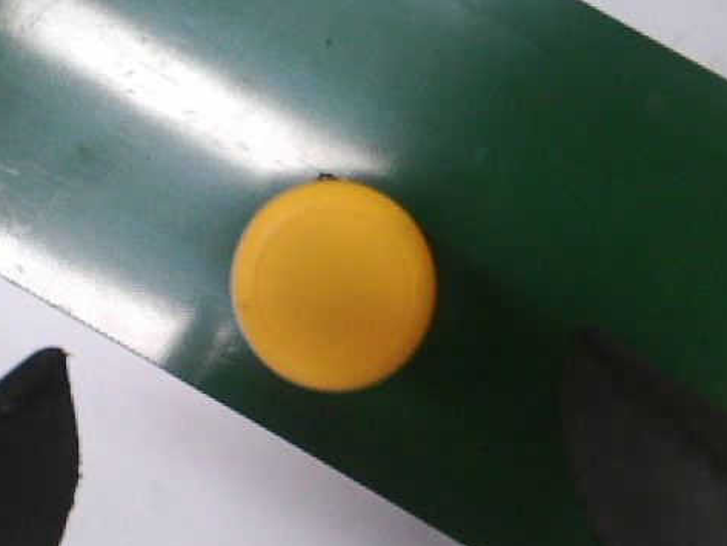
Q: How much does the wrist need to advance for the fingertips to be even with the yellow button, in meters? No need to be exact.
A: 0.04 metres
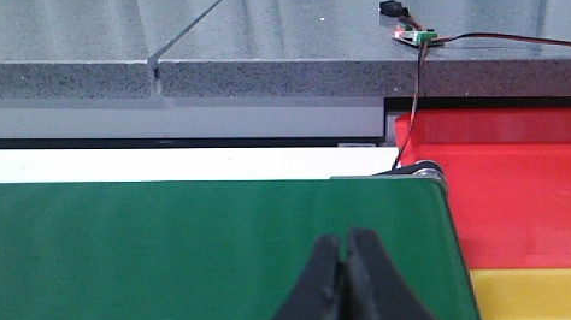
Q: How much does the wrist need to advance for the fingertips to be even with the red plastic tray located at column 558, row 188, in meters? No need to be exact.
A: 0.37 metres
